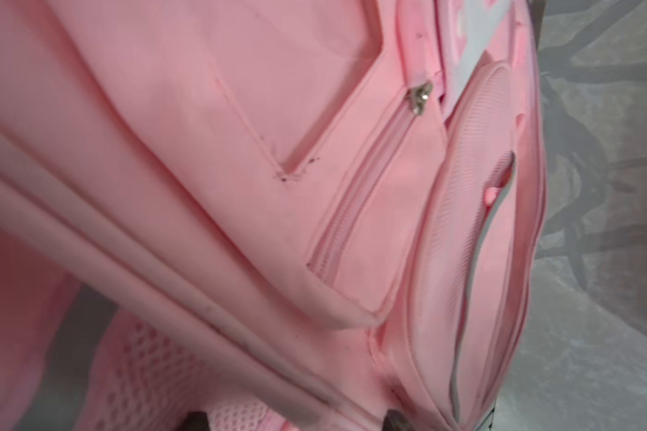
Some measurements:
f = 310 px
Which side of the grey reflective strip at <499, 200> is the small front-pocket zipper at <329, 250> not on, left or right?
Right
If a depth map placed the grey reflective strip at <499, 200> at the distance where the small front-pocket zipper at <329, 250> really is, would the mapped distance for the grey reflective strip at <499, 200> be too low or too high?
Too low
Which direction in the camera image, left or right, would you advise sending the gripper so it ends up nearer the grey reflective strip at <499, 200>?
Right
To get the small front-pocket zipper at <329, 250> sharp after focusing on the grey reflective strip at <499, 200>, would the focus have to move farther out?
No
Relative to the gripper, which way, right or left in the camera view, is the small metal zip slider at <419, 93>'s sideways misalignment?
Right
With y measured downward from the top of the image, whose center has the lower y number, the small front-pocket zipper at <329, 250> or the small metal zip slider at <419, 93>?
The small metal zip slider
